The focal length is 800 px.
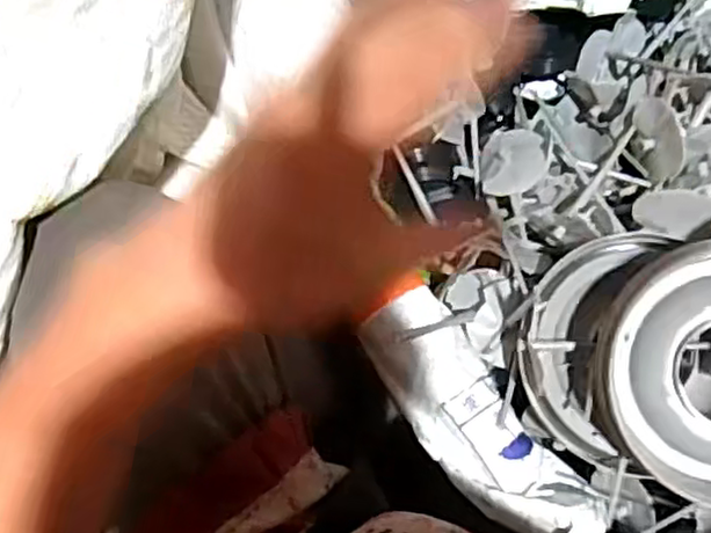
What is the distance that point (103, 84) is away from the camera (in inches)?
14.72

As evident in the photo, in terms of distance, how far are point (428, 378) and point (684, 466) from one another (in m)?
0.175

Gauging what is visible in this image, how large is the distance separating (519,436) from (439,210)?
184mm

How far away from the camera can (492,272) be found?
60.3 cm

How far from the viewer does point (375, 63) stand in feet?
0.787

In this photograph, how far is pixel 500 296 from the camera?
0.587 m

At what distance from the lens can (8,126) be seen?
359 millimetres

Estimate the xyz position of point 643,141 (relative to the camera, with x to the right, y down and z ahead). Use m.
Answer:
(0.215, -0.092, 0.585)

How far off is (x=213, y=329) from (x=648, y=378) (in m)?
0.338

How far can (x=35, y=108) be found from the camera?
1.190ft

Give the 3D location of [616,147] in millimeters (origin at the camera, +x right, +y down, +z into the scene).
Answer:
(199, -89, 598)

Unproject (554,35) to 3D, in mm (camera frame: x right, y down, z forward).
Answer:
(163, -186, 645)

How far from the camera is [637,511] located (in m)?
0.549

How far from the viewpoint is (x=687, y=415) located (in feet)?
1.576

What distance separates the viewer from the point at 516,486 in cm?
52.8
